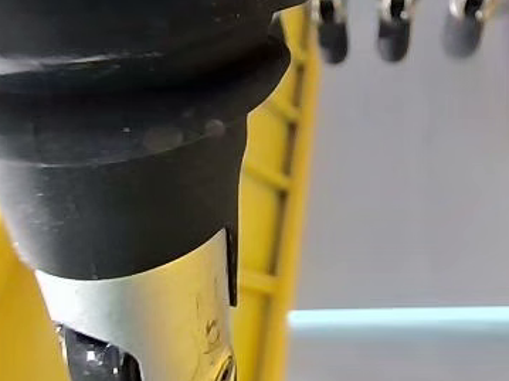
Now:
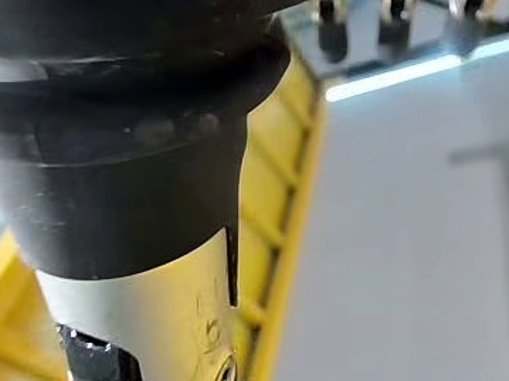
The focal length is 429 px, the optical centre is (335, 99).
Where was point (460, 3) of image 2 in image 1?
on the gripper
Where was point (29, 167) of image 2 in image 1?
on the gripper
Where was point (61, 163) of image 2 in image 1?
on the gripper
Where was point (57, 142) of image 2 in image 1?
on the gripper
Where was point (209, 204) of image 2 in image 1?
on the gripper
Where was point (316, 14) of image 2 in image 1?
on the gripper
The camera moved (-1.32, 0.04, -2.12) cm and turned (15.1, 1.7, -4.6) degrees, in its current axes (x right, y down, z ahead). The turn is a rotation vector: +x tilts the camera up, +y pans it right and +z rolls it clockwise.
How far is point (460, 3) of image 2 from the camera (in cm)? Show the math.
Same point in image 1: it moves with the camera, so can't triangulate
Depth ≈ 16.7 cm
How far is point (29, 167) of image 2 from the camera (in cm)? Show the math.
Same point in image 1: it moves with the camera, so can't triangulate
Depth ≈ 6.2 cm
